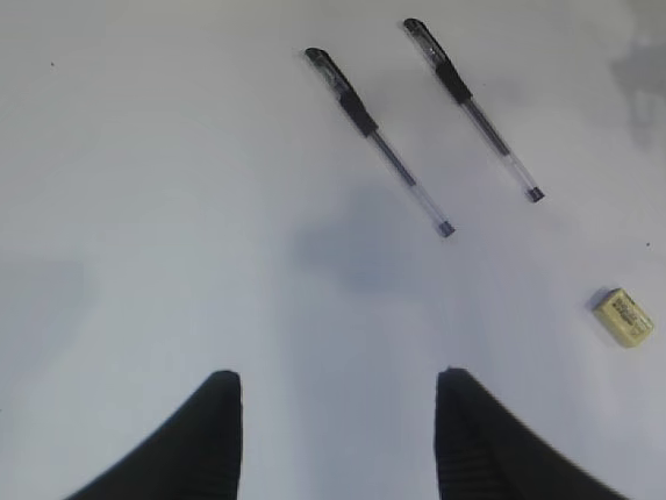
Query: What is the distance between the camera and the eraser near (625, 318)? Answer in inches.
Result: From where the picture was taken, the eraser near (625, 318) is about 14.4 in away.
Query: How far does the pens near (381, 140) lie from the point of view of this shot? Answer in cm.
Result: The distance from the camera to the pens near (381, 140) is 37.1 cm.
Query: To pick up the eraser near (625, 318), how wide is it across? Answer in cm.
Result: The eraser near (625, 318) is approximately 2.3 cm in width.
